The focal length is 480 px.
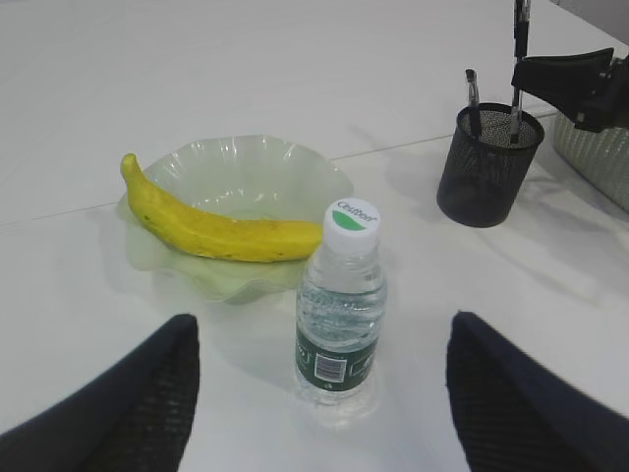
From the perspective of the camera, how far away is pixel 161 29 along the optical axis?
84.9cm

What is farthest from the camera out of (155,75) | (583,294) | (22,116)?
(155,75)

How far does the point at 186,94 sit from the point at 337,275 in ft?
1.660

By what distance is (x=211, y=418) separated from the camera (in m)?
0.362

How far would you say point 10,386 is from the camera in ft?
1.223

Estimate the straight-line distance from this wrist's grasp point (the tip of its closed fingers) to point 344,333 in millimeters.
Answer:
189

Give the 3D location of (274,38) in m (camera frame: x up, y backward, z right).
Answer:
(0.315, -0.844, -0.072)

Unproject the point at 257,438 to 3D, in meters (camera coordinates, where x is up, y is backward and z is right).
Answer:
(-0.158, -0.353, -0.043)

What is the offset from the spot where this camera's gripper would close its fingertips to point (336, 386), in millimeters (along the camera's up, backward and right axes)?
(-87, -225, 12)

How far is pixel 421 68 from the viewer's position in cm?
79.1

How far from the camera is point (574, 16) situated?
3.212ft

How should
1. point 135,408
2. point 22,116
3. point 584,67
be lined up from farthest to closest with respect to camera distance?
point 22,116 > point 584,67 > point 135,408

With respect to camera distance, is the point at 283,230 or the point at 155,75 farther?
the point at 155,75

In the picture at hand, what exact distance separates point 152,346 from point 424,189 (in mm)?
500

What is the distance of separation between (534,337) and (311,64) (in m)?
0.540

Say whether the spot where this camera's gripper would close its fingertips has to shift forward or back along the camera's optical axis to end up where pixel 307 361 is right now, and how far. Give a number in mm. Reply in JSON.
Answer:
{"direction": "forward", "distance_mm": 215}

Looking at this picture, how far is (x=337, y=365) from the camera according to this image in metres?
0.324

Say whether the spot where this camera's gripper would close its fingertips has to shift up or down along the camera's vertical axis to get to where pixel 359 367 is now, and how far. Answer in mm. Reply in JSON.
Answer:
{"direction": "down", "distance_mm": 69}

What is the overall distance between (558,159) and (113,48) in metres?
0.686

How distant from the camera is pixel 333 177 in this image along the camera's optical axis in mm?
494

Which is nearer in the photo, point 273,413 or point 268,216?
point 273,413

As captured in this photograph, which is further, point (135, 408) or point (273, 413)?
point (273, 413)

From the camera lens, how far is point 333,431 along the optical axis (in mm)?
359

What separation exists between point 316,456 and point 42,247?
32.9 centimetres

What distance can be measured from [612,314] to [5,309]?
0.543 meters

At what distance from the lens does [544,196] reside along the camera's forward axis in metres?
0.569

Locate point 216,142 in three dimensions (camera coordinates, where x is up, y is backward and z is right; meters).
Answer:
(0.085, -0.525, -0.108)
